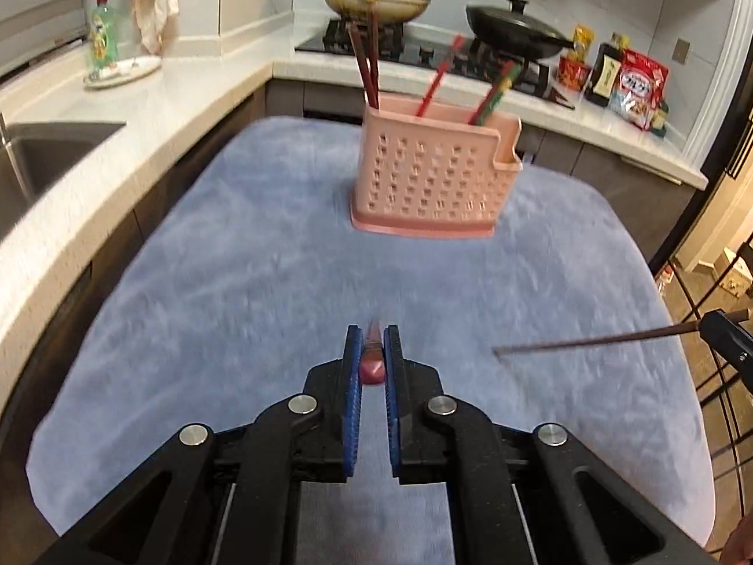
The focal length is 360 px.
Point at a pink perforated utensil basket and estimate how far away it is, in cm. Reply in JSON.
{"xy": [434, 175], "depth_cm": 37.2}
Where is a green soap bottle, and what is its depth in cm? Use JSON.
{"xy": [103, 29], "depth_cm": 60.3}
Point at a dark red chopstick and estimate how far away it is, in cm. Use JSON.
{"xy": [357, 35], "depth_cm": 27.6}
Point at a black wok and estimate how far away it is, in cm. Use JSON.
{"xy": [511, 32], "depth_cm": 78.4}
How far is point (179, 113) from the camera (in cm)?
47.4
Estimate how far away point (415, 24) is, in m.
1.128
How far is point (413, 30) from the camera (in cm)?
113.5
